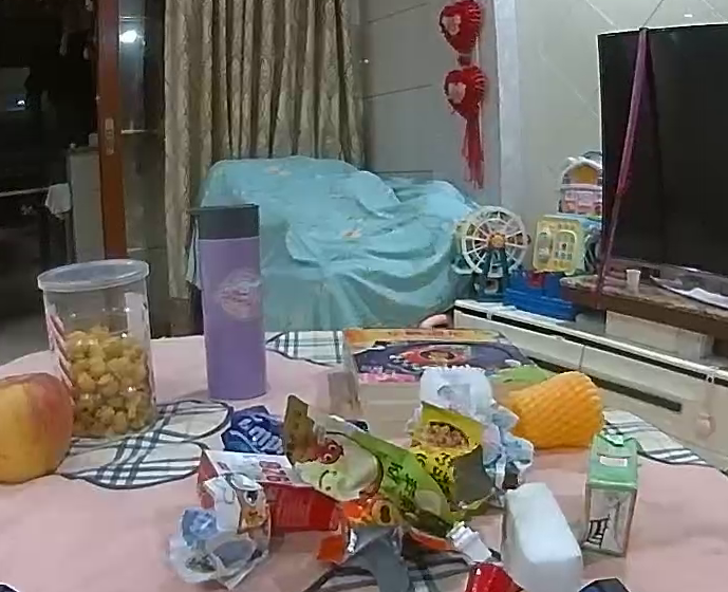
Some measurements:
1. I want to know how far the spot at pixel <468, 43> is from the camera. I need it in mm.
About 2379 mm.
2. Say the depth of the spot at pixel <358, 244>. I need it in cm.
Roughly 226.2 cm from the viewpoint.
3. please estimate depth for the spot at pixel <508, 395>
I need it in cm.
That's 51.5 cm.
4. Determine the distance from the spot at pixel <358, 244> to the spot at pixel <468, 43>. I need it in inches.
I'd say 36.2 in.
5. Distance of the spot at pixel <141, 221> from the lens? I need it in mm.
Around 2826 mm.
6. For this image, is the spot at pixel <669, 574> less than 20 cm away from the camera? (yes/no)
No
